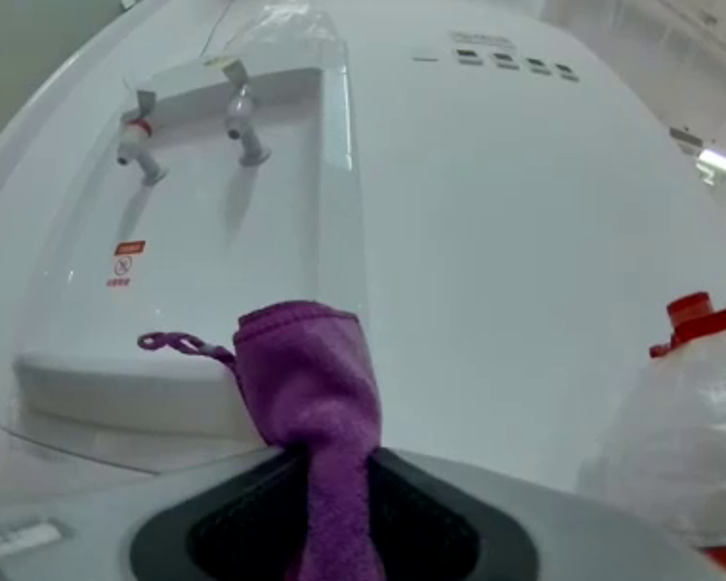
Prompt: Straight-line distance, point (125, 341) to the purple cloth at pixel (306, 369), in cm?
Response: That's roughly 16.9 centimetres.

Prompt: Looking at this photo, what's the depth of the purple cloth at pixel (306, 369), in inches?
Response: It's about 3.9 inches away.

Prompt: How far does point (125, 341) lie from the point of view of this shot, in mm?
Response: 169 millimetres or so.

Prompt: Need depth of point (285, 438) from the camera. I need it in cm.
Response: 9.4 centimetres, roughly.

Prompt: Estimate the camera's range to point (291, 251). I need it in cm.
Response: Maybe 19.3 centimetres.

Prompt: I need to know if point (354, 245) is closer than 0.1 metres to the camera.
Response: no

